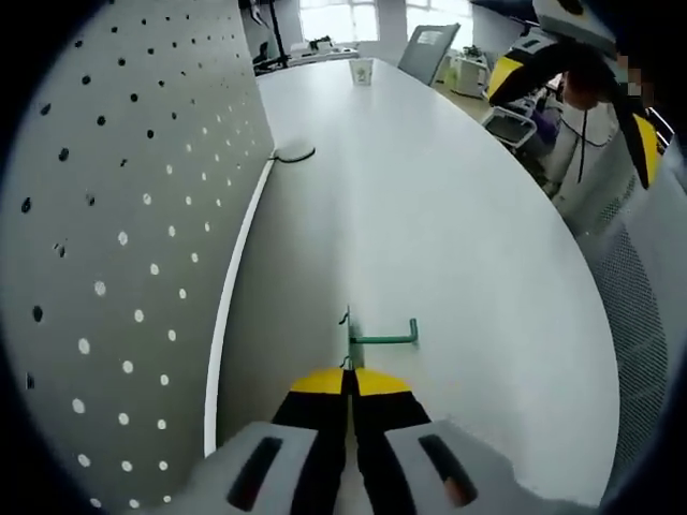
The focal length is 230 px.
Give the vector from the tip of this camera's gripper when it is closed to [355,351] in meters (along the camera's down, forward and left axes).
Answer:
(0.004, 0.007, -0.008)

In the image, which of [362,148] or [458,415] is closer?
[458,415]

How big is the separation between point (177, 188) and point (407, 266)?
0.164 meters

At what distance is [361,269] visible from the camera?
0.540 ft

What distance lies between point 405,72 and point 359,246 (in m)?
0.935

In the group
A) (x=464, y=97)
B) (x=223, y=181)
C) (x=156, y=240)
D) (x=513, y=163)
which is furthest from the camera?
(x=464, y=97)

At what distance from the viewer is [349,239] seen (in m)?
0.181

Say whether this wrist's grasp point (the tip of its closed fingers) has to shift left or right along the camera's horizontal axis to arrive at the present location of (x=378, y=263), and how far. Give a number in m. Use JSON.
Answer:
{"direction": "right", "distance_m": 0.026}

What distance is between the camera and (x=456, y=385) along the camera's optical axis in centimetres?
11.1

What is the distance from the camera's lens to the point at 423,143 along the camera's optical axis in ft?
0.871

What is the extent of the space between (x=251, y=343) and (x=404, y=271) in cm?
11.9

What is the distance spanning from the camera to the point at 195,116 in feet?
0.352

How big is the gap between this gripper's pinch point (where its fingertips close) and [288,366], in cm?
3.8

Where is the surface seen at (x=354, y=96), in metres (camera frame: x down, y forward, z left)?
(-0.388, 0.425, -0.018)

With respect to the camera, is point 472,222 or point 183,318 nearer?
point 183,318

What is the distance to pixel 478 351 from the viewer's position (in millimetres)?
121

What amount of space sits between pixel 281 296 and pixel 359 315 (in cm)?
5.7

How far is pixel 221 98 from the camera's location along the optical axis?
0.438ft

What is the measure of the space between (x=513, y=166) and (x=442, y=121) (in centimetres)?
15.2

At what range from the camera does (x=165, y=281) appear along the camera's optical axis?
0.094 metres

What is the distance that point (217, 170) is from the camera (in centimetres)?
14.6

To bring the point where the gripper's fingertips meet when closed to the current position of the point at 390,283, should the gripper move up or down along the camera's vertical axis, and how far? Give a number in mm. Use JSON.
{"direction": "up", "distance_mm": 36}

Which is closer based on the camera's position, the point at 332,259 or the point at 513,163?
the point at 332,259

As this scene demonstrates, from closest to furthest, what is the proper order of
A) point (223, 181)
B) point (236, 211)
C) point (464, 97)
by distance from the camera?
point (223, 181), point (236, 211), point (464, 97)

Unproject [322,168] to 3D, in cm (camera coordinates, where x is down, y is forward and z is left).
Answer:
(-10.8, 24.4, 2.8)

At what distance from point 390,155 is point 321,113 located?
219 mm

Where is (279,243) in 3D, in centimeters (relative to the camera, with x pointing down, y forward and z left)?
(-1.7, 18.7, 5.7)
